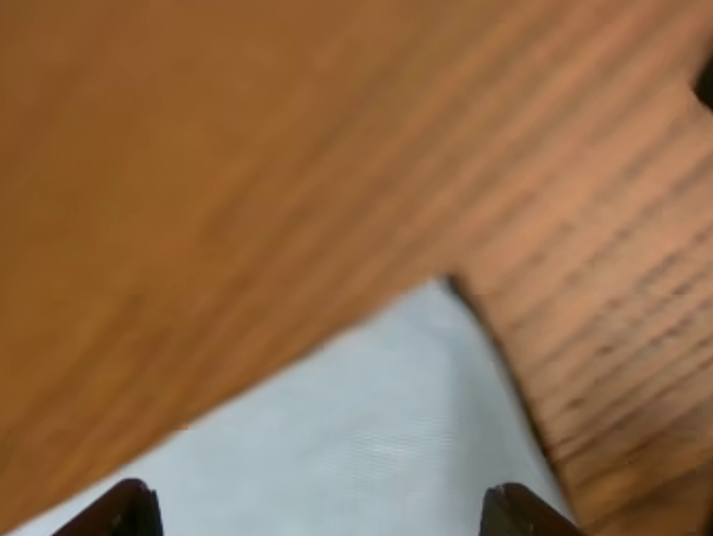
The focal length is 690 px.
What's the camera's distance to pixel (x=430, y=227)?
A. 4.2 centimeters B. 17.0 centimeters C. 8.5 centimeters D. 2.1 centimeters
B
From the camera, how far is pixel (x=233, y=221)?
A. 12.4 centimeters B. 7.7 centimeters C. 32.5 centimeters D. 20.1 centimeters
D
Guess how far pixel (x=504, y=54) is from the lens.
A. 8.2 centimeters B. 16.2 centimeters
B
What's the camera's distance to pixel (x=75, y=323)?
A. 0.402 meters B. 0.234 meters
B
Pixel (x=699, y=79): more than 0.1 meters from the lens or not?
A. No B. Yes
B
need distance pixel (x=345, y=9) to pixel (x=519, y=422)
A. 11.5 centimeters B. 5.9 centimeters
A
